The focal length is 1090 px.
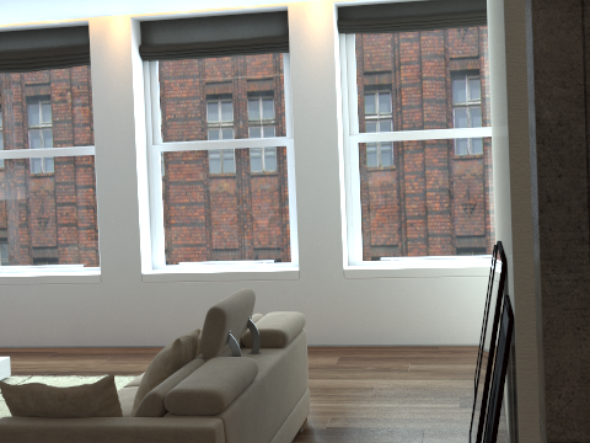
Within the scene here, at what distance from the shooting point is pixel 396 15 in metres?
9.65

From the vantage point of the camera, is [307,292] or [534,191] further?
[307,292]

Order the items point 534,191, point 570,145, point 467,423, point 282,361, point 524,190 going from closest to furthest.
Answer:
point 570,145 → point 534,191 → point 524,190 → point 282,361 → point 467,423

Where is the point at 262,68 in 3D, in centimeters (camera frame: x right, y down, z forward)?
(-30, -140, 996)

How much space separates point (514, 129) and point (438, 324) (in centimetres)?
526

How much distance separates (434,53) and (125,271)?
11.1 ft

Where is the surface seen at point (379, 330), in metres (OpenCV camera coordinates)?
(0.73, 0.94, 9.57)

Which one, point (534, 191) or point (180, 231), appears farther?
point (180, 231)

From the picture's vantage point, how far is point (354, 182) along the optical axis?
9846mm

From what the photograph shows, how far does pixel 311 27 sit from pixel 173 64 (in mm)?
1425

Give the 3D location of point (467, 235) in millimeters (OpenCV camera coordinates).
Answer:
(1516, 122, 9726)

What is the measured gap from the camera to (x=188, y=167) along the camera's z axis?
33.1ft

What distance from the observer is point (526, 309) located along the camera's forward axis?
4.42 metres

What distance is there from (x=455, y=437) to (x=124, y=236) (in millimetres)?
4373

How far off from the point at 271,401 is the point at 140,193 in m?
4.60

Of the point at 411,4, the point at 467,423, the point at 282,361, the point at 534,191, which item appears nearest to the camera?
the point at 534,191

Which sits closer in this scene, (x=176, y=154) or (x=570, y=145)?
(x=570, y=145)

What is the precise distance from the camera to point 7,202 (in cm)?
1040

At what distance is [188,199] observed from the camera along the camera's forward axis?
10105 millimetres

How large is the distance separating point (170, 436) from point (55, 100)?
6.44 meters

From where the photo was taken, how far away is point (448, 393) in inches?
301

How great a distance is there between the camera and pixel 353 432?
6633 mm

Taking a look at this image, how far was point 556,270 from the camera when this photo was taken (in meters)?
2.38
